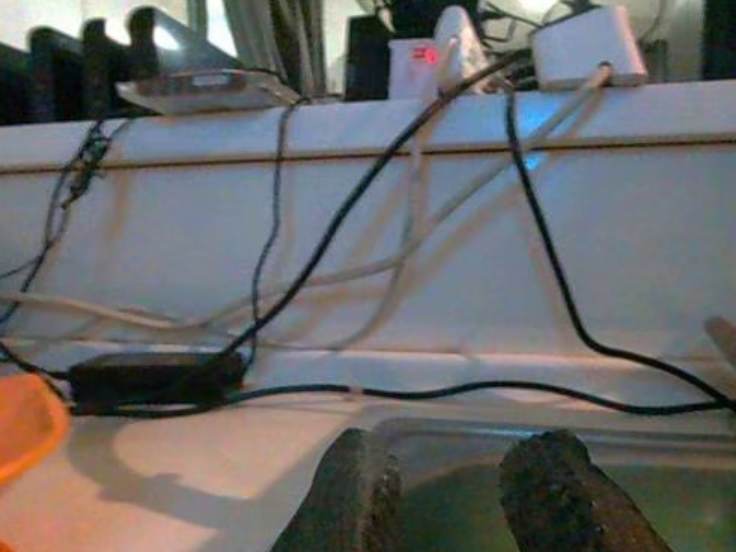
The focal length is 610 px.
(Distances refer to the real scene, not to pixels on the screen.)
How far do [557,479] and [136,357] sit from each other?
50.1cm

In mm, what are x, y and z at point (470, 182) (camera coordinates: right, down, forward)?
(78, -69, 460)

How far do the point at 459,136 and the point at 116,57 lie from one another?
14.07 inches

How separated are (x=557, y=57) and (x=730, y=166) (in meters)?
0.146

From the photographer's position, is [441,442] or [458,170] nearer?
[441,442]

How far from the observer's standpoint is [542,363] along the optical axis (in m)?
0.457

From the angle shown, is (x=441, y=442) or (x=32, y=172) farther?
(x=32, y=172)

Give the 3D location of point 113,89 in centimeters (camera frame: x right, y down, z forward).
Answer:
(-24.2, -17.7, 60.2)

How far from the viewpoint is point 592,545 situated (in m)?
0.069

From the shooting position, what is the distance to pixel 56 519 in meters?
0.307

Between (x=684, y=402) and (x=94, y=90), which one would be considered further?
(x=94, y=90)

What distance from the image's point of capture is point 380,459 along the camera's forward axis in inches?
3.54

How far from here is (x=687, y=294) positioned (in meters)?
0.430

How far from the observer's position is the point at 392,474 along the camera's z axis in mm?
90

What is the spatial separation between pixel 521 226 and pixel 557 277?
0.265ft

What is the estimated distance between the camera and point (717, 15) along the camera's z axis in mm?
482

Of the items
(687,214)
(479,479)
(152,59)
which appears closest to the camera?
(479,479)

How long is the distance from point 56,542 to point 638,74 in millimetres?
427

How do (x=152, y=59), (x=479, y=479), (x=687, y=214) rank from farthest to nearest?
(x=152, y=59)
(x=687, y=214)
(x=479, y=479)

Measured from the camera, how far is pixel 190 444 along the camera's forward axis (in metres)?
0.409

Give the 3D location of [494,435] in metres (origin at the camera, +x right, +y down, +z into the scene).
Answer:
(0.085, 0.107, 0.394)

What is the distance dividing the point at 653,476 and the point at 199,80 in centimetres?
41.8

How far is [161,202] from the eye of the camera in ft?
1.771
